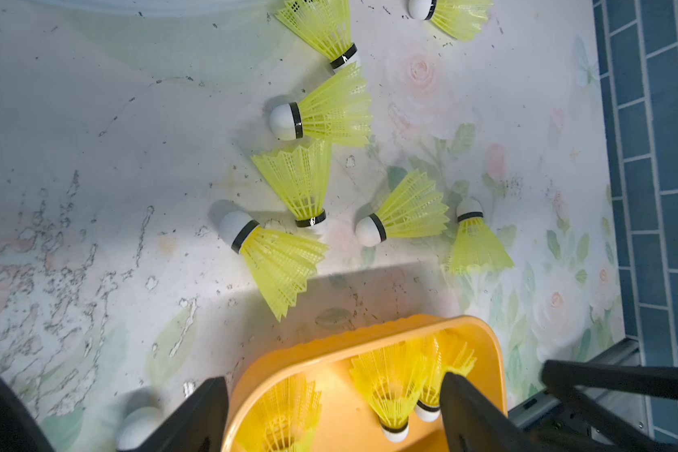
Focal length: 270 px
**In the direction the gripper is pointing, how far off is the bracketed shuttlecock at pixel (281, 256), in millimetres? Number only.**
103

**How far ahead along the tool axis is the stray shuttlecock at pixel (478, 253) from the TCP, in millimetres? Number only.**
176

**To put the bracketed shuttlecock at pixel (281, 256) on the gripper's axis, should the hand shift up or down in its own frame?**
down

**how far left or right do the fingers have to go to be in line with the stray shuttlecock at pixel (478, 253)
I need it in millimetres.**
right 149

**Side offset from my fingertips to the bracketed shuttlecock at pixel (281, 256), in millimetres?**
left 38

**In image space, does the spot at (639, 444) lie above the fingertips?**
no

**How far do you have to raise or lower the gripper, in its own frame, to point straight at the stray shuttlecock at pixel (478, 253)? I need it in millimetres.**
down 65

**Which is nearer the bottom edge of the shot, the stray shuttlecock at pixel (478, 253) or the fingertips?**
the fingertips

